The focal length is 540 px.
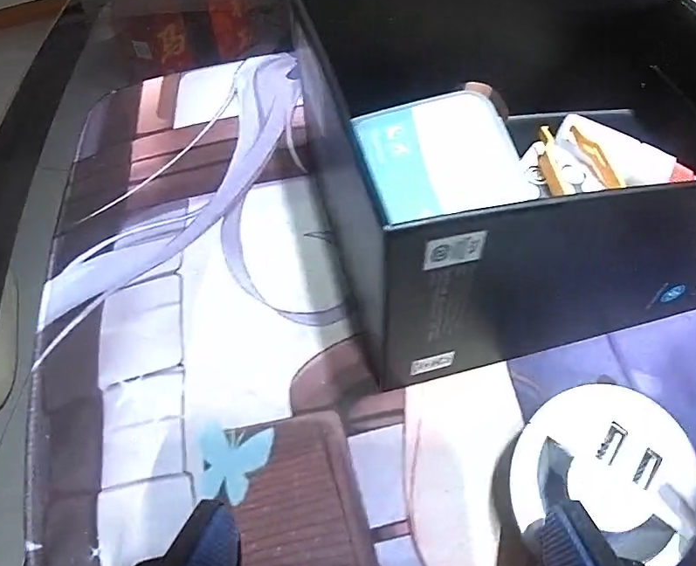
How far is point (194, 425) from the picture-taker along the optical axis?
0.509 feet

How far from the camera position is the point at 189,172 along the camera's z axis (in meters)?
0.221

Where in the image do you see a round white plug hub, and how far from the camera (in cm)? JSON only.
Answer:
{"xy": [608, 476], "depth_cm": 12.3}

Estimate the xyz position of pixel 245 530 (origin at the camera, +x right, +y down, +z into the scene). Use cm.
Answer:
(-3.0, 6.8, 13.6)

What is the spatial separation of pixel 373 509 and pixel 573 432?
5.9cm

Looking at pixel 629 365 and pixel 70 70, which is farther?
pixel 70 70

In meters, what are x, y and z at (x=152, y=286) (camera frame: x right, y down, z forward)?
(-0.071, -0.001, 0.187)

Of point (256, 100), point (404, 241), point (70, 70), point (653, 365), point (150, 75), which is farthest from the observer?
point (70, 70)

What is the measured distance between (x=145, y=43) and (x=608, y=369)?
337mm

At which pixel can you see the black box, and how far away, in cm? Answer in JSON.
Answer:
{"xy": [569, 276], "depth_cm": 12.9}

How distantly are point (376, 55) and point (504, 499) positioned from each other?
0.528 feet

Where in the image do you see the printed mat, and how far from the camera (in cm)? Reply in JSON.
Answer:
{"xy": [150, 345], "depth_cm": 17.3}

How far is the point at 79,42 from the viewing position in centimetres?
35.7

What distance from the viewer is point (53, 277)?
0.194m

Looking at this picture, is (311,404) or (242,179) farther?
(242,179)

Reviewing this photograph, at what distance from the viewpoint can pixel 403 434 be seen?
0.151 meters

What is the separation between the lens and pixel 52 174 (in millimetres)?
246

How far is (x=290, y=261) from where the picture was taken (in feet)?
0.623

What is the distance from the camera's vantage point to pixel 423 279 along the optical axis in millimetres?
115

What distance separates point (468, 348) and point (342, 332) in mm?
43
